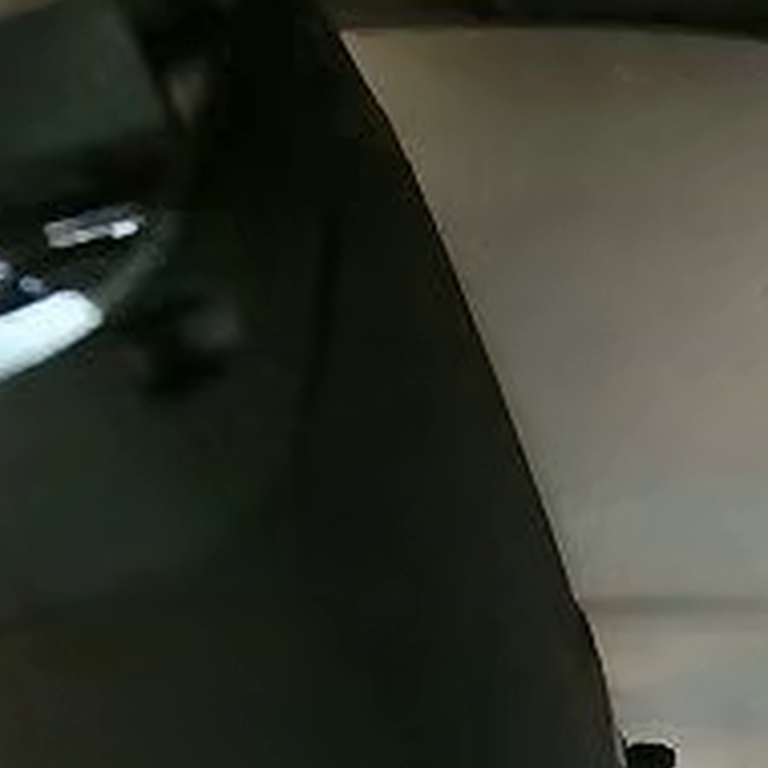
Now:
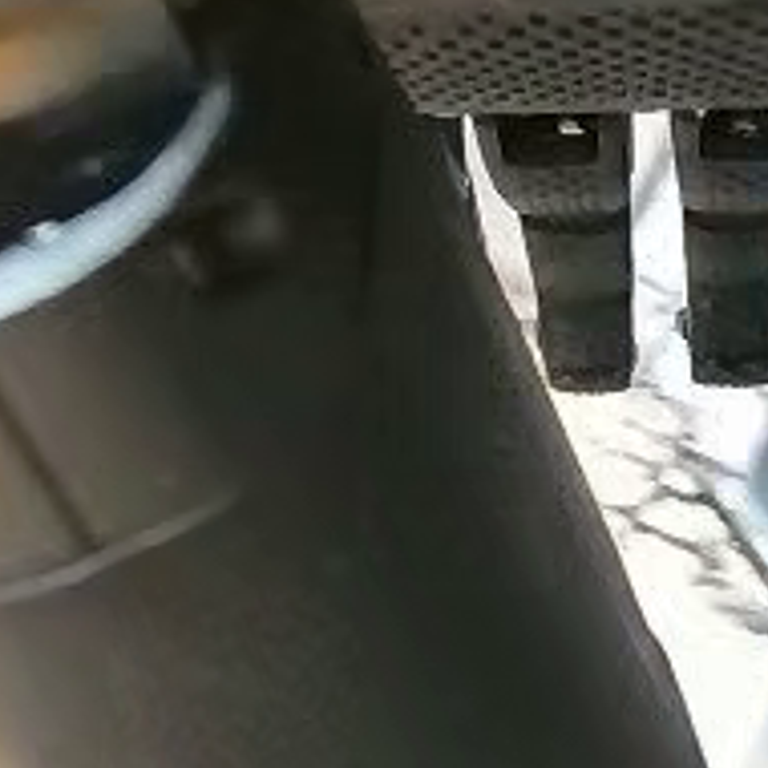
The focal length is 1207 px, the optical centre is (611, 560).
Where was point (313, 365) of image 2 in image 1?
on the gripper
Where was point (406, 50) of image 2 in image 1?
on the gripper
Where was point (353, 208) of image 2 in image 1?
on the gripper
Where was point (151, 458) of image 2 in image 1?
moved
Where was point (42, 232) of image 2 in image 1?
moved
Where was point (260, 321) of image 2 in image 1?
on the gripper
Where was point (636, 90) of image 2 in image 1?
on the gripper
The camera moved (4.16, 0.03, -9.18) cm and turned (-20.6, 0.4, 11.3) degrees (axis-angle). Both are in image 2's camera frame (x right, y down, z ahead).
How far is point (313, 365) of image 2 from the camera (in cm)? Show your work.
In image 1: it moves with the camera, so can't triangulate
Depth by eye ≈ 5.7 cm
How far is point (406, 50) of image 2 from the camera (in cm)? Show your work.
In image 1: it moves with the camera, so can't triangulate
Depth by eye ≈ 7.7 cm
